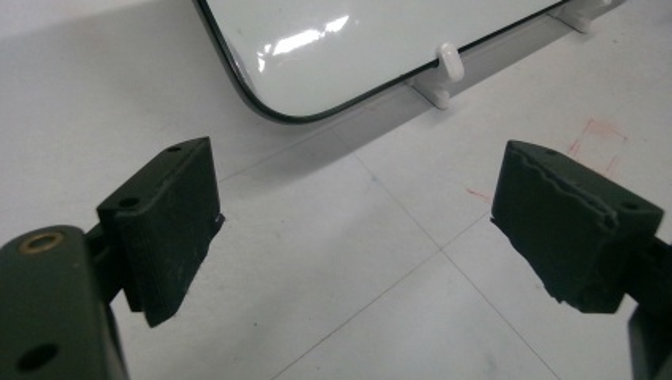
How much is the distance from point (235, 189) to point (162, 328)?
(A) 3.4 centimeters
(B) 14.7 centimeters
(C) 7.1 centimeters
(C) 7.1 centimeters

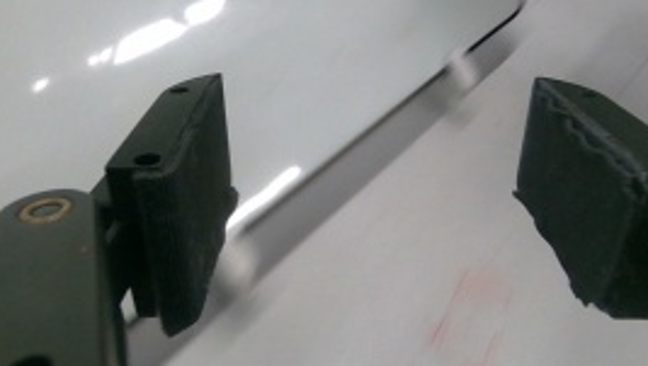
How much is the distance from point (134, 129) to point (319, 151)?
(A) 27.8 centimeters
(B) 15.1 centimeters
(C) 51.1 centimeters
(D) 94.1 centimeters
(B) 15.1 centimeters

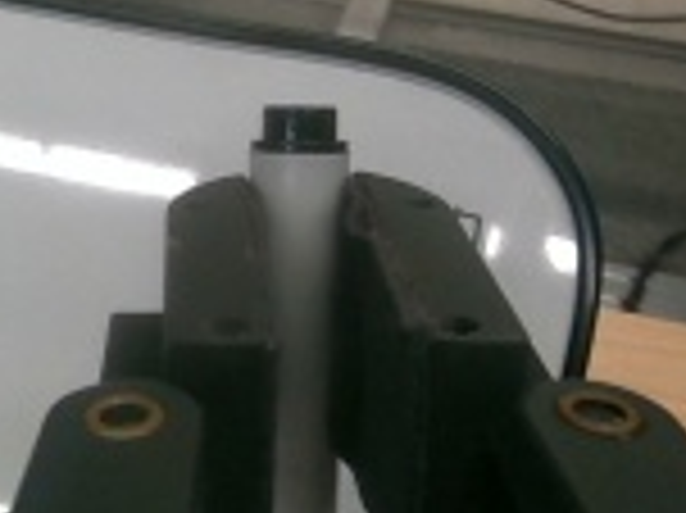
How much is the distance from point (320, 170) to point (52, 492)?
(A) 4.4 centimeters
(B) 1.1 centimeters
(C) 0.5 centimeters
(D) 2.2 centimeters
(A) 4.4 centimeters

